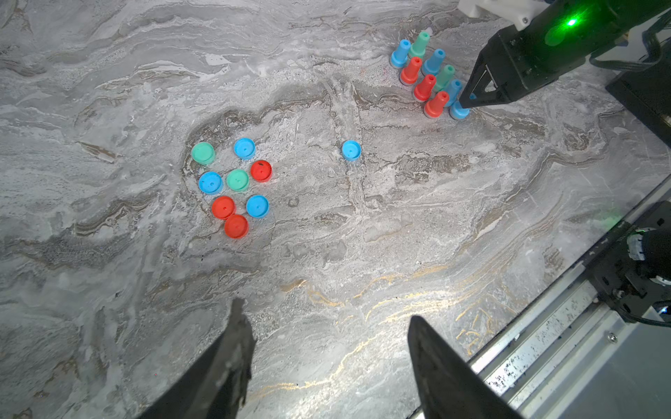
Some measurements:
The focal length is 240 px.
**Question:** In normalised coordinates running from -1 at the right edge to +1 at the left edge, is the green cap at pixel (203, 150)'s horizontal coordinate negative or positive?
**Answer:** Positive

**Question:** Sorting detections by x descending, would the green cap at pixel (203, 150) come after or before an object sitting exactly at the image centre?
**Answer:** After

